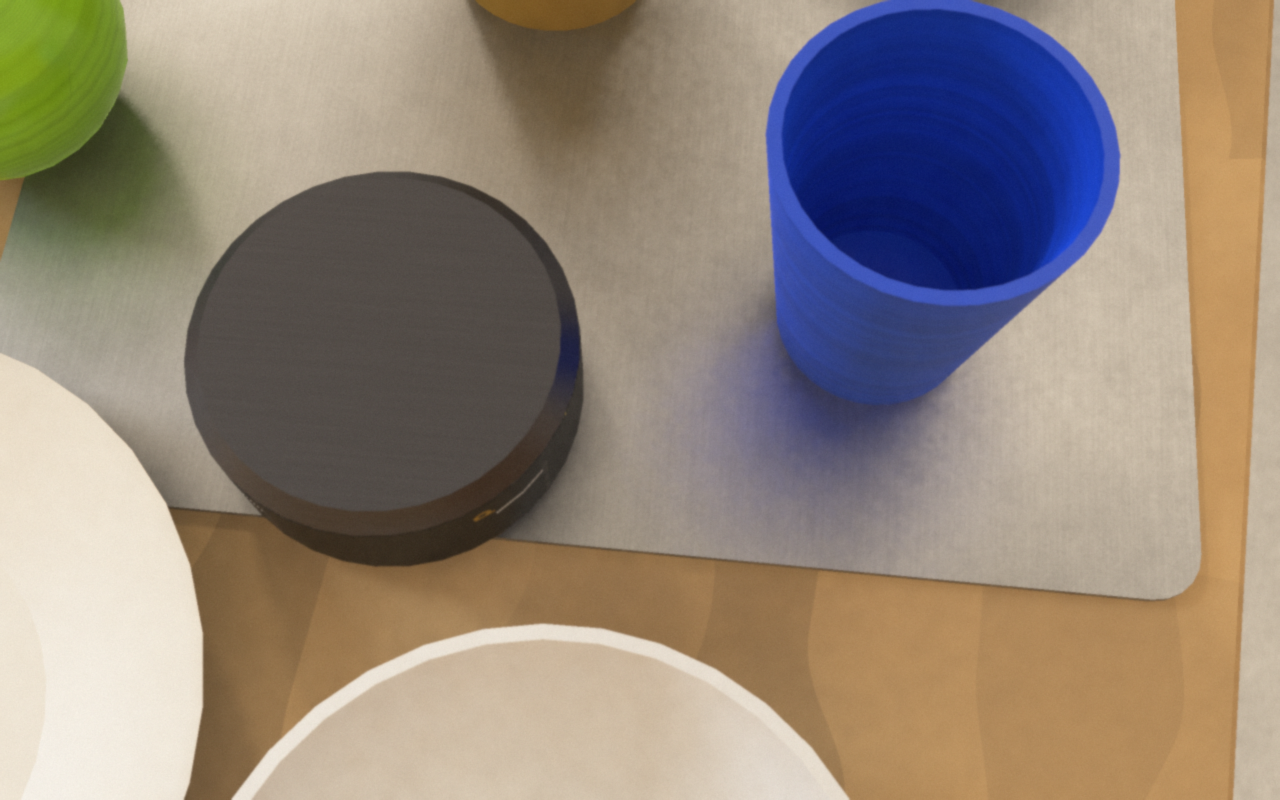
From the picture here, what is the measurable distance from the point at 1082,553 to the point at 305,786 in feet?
0.581

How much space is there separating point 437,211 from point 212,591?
10.0 centimetres

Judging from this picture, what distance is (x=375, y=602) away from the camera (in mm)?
314

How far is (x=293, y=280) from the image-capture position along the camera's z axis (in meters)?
0.301

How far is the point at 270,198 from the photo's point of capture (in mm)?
347

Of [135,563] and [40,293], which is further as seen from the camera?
[40,293]

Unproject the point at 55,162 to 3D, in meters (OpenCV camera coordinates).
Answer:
(-0.140, -0.057, 0.334)

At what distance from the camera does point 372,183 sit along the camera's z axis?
0.310 metres

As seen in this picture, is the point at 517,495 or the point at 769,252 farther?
the point at 769,252

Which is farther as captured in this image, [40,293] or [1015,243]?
[40,293]

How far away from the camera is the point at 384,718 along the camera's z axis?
0.281 meters

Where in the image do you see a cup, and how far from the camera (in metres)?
(927,189), 0.323 metres

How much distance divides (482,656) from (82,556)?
9.5 centimetres

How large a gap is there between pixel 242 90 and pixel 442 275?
0.319 feet

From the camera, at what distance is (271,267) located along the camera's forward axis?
0.302 metres

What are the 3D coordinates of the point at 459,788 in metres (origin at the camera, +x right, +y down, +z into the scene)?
(-0.038, 0.082, 0.293)

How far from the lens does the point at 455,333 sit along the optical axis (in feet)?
0.975

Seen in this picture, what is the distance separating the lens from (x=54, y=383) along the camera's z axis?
310mm
